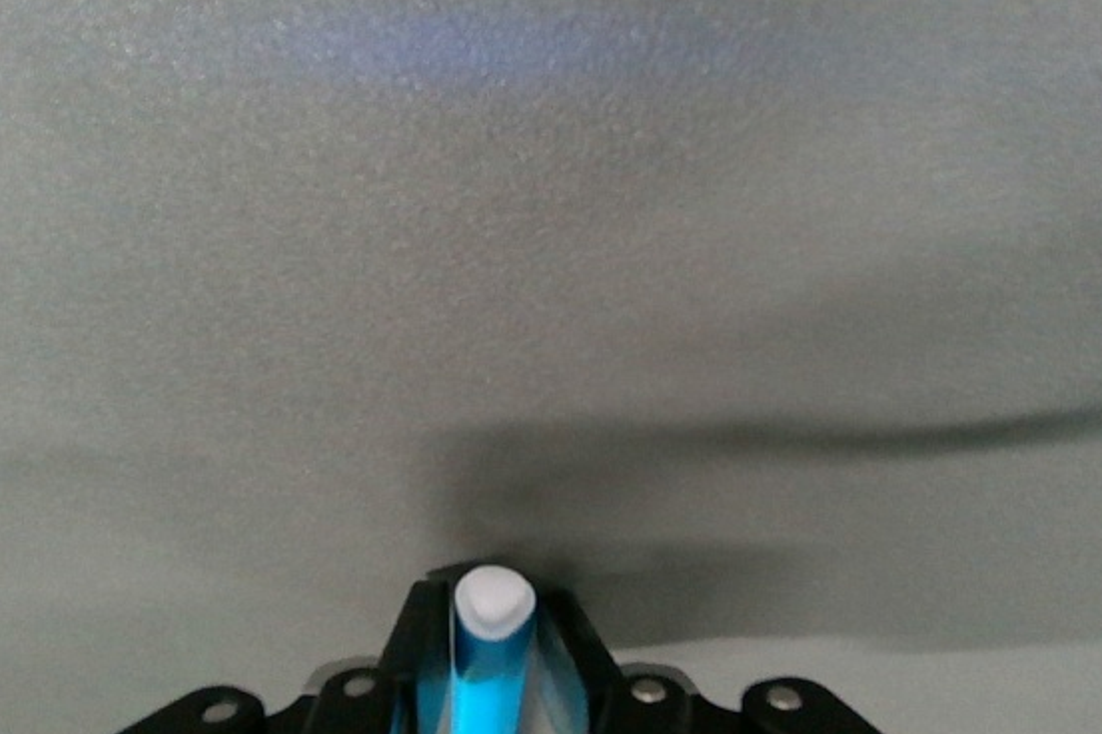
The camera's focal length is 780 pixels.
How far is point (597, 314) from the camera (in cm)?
10.6
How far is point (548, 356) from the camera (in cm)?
11.2
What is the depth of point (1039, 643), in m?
0.132
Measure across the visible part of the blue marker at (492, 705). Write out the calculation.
True size ≈ 1.4 cm
Opposite edges: (453, 704), (519, 706)
Size in the image = √((519 − 453)² + (706 − 704)²) = 66 px
